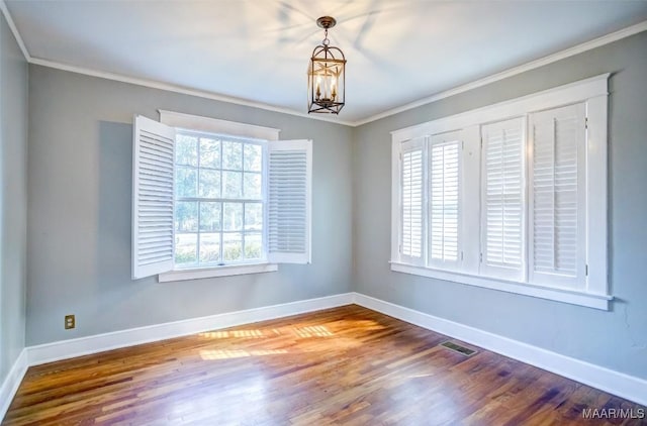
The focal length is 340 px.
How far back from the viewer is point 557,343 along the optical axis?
272cm

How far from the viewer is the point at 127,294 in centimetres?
323

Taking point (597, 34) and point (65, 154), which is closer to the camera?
point (597, 34)

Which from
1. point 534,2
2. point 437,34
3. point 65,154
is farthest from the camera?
point 65,154

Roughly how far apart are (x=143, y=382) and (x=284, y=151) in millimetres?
2613

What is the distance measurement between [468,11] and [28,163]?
352cm

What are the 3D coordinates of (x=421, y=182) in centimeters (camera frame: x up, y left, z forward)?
(35, -110, 383)

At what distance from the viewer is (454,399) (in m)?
2.35

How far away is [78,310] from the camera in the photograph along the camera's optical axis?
301cm

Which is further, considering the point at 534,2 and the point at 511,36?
the point at 511,36

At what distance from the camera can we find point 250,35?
8.07 ft

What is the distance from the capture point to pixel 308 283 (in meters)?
4.41

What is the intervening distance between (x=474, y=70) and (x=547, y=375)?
2.61 meters

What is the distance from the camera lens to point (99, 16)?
88.0 inches

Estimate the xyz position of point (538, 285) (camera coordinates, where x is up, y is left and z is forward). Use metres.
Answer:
(-0.60, -1.78, 2.82)

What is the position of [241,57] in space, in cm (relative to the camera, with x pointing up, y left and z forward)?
(128, 68, 280)

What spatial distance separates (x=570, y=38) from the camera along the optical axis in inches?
97.9

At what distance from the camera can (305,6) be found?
2.09 m

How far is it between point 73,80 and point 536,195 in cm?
411

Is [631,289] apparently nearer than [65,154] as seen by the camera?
Yes

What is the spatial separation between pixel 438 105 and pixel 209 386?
11.2 feet

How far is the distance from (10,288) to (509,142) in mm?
4043

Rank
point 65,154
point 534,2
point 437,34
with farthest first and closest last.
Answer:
point 65,154, point 437,34, point 534,2
